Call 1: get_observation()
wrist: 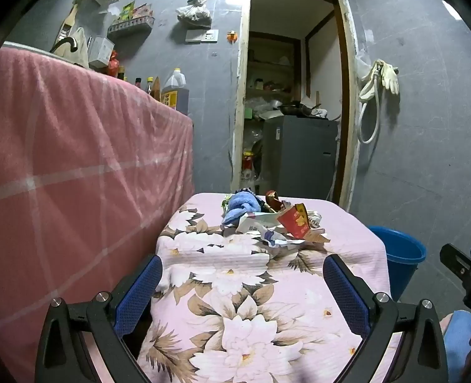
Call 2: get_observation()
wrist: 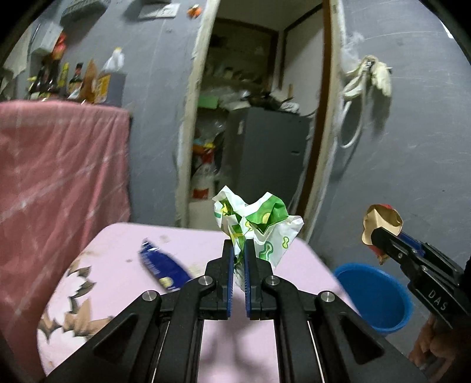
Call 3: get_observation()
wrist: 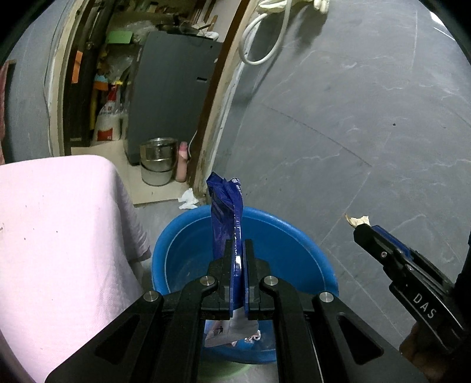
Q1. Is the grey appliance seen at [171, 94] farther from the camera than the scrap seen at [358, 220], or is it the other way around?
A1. The grey appliance.

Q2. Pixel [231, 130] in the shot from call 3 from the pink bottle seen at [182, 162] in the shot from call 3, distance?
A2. 342 millimetres.

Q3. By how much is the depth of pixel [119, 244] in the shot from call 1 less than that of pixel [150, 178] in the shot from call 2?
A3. 467 millimetres.

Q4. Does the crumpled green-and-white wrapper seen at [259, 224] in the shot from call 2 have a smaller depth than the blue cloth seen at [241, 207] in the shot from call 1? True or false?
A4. True.

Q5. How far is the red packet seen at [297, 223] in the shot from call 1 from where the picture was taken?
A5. 300 millimetres.

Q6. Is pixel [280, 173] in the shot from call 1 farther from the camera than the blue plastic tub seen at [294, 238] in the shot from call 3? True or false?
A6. True.

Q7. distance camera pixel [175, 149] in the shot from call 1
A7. 534 millimetres.

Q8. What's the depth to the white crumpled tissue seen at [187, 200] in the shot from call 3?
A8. 937 millimetres.

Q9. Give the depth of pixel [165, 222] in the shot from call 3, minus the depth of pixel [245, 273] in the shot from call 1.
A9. 521 millimetres.

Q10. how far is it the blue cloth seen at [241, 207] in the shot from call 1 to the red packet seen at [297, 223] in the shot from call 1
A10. 112 millimetres.

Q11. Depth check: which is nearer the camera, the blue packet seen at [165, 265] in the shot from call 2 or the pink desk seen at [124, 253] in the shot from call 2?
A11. The blue packet.

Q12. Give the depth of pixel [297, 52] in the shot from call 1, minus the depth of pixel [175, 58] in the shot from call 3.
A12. 1116 millimetres.

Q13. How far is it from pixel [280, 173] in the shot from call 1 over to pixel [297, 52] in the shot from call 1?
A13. 1754 millimetres.

